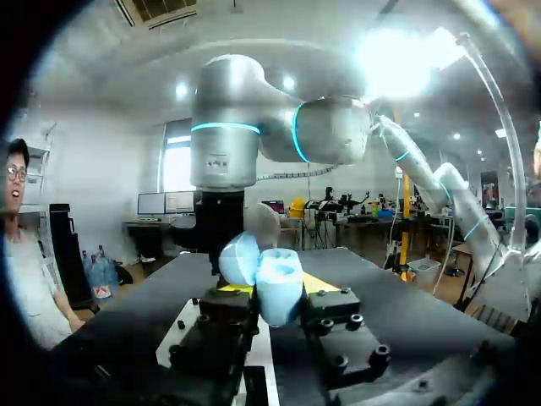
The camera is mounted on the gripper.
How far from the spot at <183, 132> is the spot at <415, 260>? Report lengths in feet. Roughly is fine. Approx. 13 feet
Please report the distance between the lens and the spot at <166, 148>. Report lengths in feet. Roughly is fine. Approx. 9 feet
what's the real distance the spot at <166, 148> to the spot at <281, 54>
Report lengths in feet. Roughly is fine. Approx. 8 feet
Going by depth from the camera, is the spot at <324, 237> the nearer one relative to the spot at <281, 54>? No
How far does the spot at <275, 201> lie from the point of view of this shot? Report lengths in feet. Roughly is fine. Approx. 8 feet
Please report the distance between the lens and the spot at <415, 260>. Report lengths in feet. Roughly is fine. Approx. 5 feet
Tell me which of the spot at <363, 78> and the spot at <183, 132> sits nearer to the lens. The spot at <363, 78>
